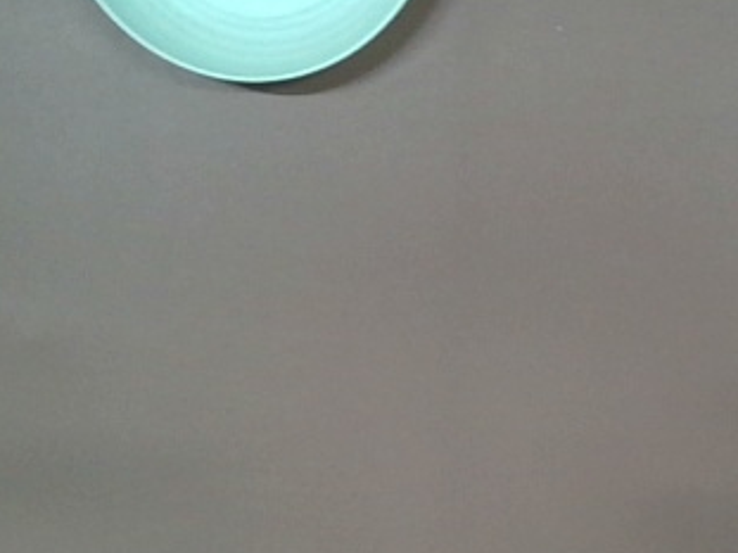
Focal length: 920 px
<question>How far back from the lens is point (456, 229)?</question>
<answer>approx. 57.2 cm</answer>
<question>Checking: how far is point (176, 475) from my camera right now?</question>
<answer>approx. 63.2 cm</answer>
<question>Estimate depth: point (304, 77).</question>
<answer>approx. 58.1 cm</answer>
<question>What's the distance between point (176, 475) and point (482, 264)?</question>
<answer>approx. 25.1 cm</answer>
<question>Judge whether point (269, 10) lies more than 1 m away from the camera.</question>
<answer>no</answer>
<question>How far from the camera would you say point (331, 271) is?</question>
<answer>approx. 59.2 cm</answer>
